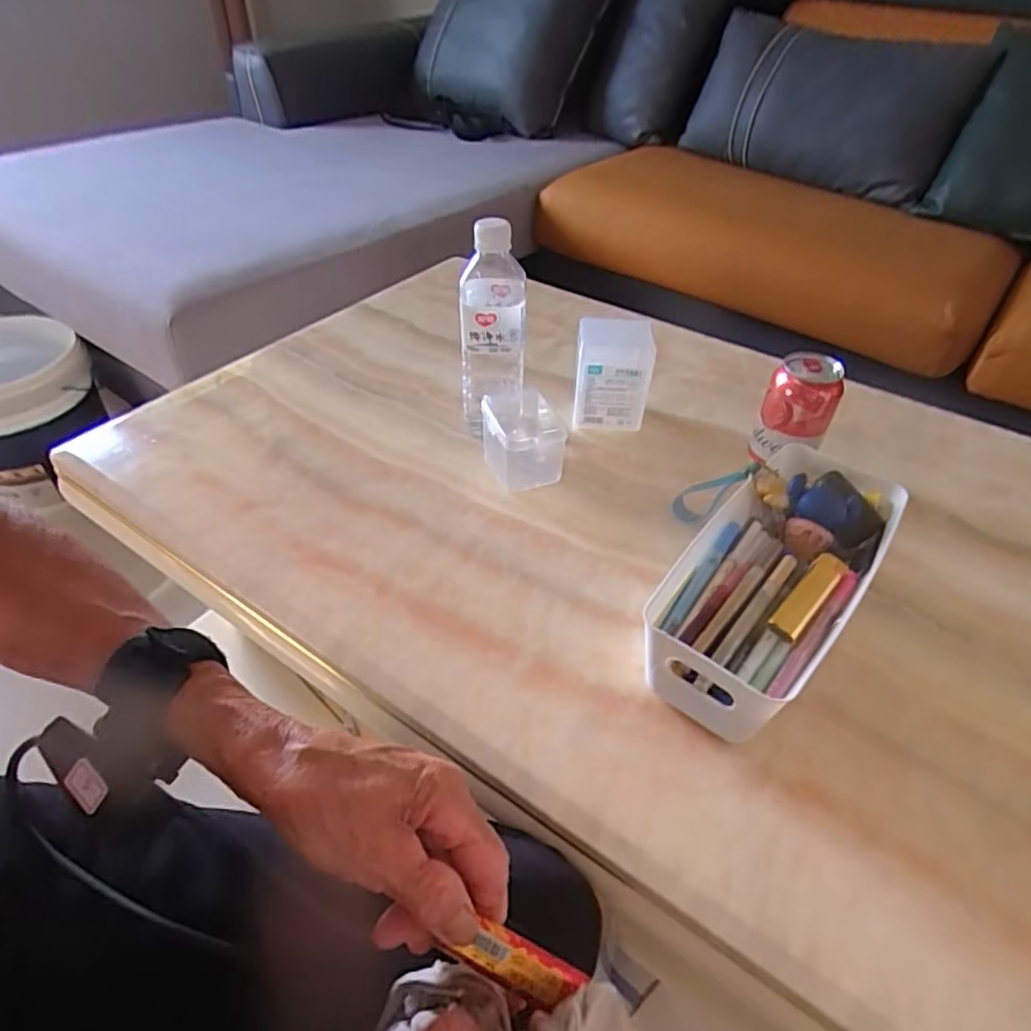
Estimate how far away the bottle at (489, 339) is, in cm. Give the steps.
Endpoints: (481, 219), (481, 434)
Real size ≈ 21.2 cm
Size in pixels = 434 − 219 = 215 px
Focal length ≈ 640 px
Distance = focal length × real size ÷ size in pixels = 640 × 21.2 ÷ 215 = 63.1 cm
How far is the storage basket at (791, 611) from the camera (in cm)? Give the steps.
Endpoints: (842, 465), (677, 710)
Real size ≈ 22.5 cm
Size in pixels = √((842 − 677)² + (710 − 465)²) = 295 px
Distance = focal length × real size ÷ size in pixels = 640 × 22.5 ÷ 295 = 48.8 cm
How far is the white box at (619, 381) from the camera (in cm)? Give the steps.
Endpoints: (612, 317), (612, 431)
Real size ≈ 12.0 cm
Size in pixels = 431 − 317 = 114 px
Distance = focal length × real size ÷ size in pixels = 640 × 12.0 ÷ 114 = 67.4 cm
